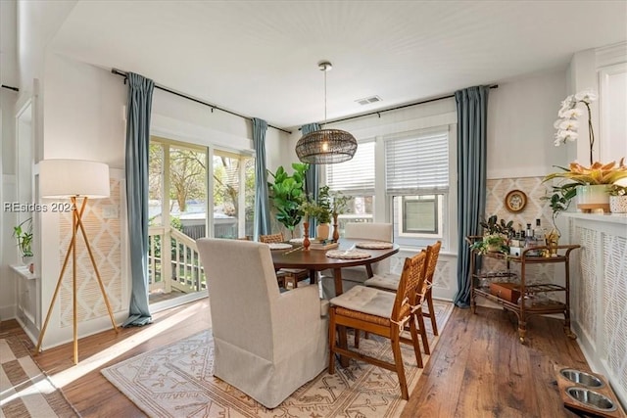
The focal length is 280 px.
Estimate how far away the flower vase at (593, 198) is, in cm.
200.8
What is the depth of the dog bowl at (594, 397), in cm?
160.5
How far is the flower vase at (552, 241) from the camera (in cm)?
272.2
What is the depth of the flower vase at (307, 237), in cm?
267.0
